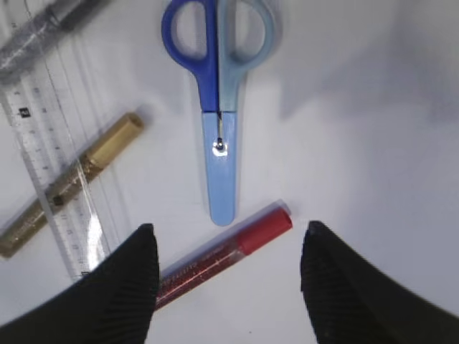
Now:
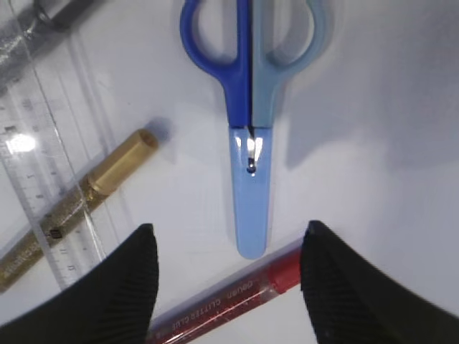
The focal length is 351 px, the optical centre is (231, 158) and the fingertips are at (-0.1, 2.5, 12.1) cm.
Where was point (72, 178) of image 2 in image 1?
[73, 153]
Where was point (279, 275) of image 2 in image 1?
[246, 239]
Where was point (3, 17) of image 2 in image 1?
[22, 19]
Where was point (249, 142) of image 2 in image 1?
[218, 125]
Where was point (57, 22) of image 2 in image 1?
[64, 25]
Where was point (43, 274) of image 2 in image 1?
[45, 238]
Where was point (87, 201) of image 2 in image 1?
[84, 172]
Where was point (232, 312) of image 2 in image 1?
[206, 273]
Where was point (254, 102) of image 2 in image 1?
[221, 90]
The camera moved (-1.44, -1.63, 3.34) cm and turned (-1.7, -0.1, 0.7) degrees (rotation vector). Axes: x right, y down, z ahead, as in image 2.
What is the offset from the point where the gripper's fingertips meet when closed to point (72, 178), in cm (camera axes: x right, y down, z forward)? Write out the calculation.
Match in image 1: (73, 153)
Lens distortion: small
Corrected for the turn = (73, 153) rotated by (1.7, 0.1, -0.7) degrees = (74, 145)
Shift in y = 145 - 178 = -33 px
Pixels from centre = 145 - 158 = -13 px
Depth = (focal length * move down - pixels from centre * move ahead) / shift = (351 * (-1.63) - (-13) * 3.34) / (-33) = (-572.13 - (-43.42)) / (-33) = -528.71 / (-33) = 16.0 cm
Right of the camera = (x - centre x) * depth / focal length = (72 - 231) * 16.0 / 351 = -7.2 cm
Down from the camera = (y - centre y) * depth / focal length = (178 - 158) * 16.0 / 351 = 0.9 cm
Offset = (right, down, depth) - fingertips = (-7.2, 0.9, 16.0) - (-0.1, 2.5, 12.1) = (-7.1, -1.6, 3.9) cm
Between the fingers? no
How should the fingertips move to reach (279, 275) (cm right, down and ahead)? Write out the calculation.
Match in image 1: (246, 239)
Lens distortion: small
Corrected for the turn = (246, 239) rotated by (1.7, 0.1, -0.7) degrees = (247, 228)
Shift in y = 228 - 275 = -47 px
Pixels from centre = 228 - 158 = 70 px
Depth = (focal length * move down - pixels from centre * move ahead) / shift = (351 * (-1.63) - 70 * 3.34) / (-47) = (-572.13 - 233.8) / (-47) = -805.93 / (-47) = 17.1 cm
Right of the camera = (x - centre x) * depth / focal length = (279 - 231) * 17.1 / 351 = 2.3 cm
Down from the camera = (y - centre y) * depth / focal length = (275 - 158) * 17.1 / 351 = 5.7 cm
Offset = (right, down, depth) - fingertips = (2.3, 5.7, 17.1) - (-0.1, 2.5, 12.1) = (2.4, 3.2, 5.0) cm
Between the fingers? no
